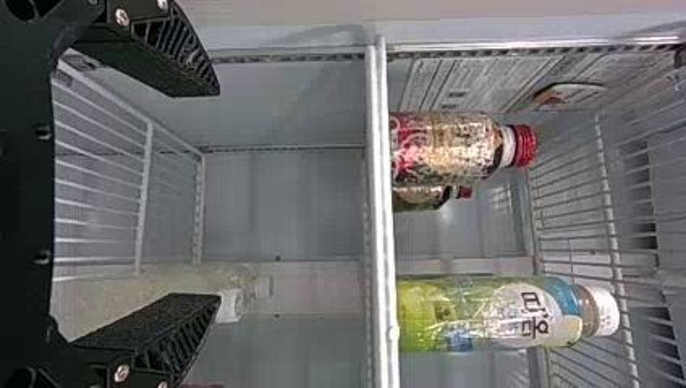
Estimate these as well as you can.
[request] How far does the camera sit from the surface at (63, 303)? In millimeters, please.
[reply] The surface at (63, 303) sits about 297 millimeters away.
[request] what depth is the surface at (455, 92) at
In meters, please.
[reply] Estimated at 0.399 meters.
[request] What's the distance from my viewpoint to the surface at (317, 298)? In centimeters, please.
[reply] Close to 57.2 centimeters.
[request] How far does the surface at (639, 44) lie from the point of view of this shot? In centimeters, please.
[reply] 30.7 centimeters.
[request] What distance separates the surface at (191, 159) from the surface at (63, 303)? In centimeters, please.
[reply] Just about 33.5 centimeters.
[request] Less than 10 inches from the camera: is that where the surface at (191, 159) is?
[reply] no
